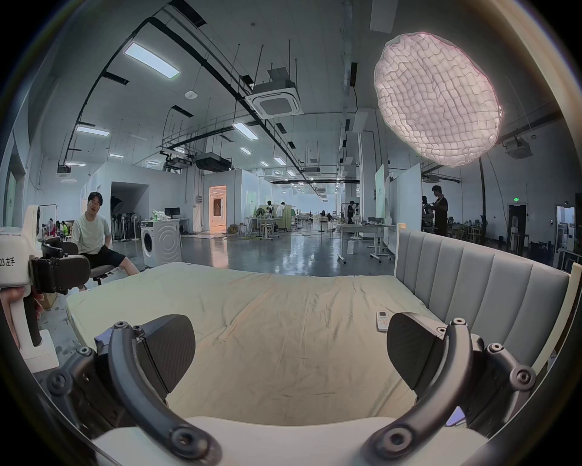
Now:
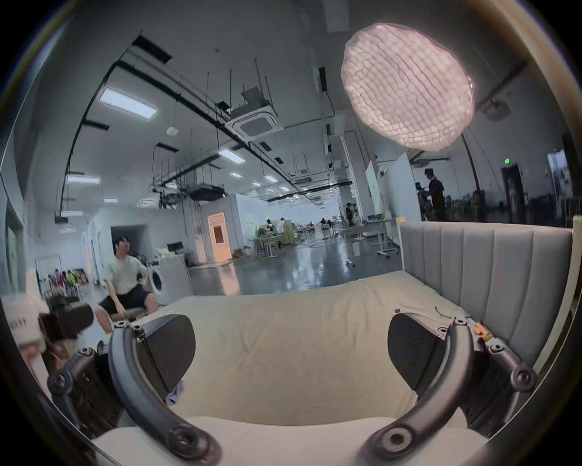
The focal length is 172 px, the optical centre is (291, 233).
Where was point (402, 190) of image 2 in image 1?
[408, 200]
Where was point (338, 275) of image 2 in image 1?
[327, 268]
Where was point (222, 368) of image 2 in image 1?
[196, 339]
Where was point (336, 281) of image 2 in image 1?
[324, 273]
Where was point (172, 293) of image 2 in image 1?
[161, 256]
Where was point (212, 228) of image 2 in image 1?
[212, 199]
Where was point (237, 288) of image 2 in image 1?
[226, 262]
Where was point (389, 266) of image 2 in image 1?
[379, 270]
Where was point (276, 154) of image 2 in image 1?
[290, 138]
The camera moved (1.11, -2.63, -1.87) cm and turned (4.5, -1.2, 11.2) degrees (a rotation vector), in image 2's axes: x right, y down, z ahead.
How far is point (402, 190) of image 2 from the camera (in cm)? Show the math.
Same point in image 1: (408, 200)
Lens distortion: too large to triangulate
Estimated depth ≈ 270.1 cm
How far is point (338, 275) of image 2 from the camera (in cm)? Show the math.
Same point in image 1: (327, 268)
Lens distortion: small
Without the rotation = (327, 268) rotated by (-4.5, 1.2, -11.2) degrees = (339, 274)
Disparity in x = 339 - 338 = 1 px, too small to triangulate
Estimated depth ≈ 290.1 cm
